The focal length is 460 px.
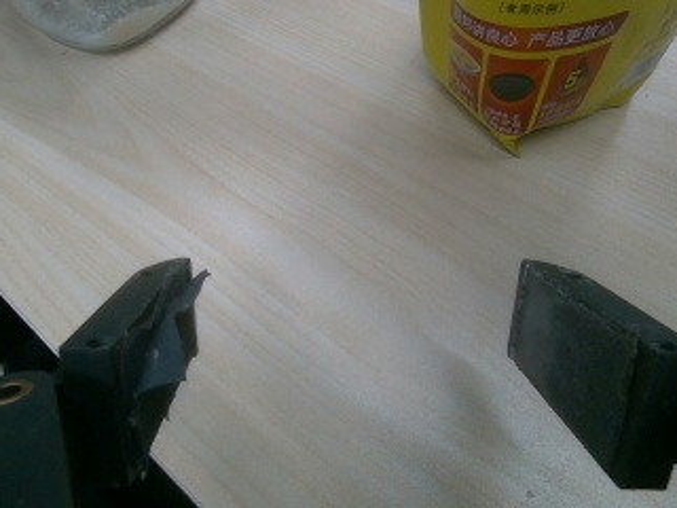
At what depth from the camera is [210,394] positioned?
122mm

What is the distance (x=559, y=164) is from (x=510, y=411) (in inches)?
3.40

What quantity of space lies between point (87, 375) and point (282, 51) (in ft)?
0.547

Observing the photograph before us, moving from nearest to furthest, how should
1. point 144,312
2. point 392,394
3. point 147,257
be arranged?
point 144,312 → point 392,394 → point 147,257

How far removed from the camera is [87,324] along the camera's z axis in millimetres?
66

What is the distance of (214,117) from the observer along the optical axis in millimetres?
174

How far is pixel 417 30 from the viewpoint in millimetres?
197

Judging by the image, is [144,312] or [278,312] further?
[278,312]

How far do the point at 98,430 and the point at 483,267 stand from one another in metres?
0.111

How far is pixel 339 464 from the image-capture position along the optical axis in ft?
0.372

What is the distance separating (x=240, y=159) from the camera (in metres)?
0.163

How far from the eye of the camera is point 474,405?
0.394ft

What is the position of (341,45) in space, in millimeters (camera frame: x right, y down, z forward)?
(1, -87, 193)

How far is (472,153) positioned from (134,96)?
0.440 feet

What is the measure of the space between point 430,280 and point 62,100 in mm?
164

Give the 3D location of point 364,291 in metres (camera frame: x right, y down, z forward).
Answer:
(0.008, 0.011, 0.137)

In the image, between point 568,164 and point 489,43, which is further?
point 568,164

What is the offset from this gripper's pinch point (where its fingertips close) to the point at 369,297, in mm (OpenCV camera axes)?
(7, 6, 23)

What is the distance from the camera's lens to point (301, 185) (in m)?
0.157

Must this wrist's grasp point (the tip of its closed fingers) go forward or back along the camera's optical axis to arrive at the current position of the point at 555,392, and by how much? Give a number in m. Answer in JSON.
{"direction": "back", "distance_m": 0.030}

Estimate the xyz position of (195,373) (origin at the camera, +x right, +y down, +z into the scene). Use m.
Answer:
(-0.040, 0.033, 0.125)

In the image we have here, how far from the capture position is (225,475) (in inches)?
4.42

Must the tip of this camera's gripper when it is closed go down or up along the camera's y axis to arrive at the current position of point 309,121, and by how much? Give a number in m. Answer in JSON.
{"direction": "up", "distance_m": 0.056}

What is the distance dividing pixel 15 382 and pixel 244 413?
2.65 inches

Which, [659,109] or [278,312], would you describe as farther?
[659,109]

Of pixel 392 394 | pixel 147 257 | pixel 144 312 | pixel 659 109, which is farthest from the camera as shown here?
pixel 659 109

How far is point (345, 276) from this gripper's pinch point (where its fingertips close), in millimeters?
27
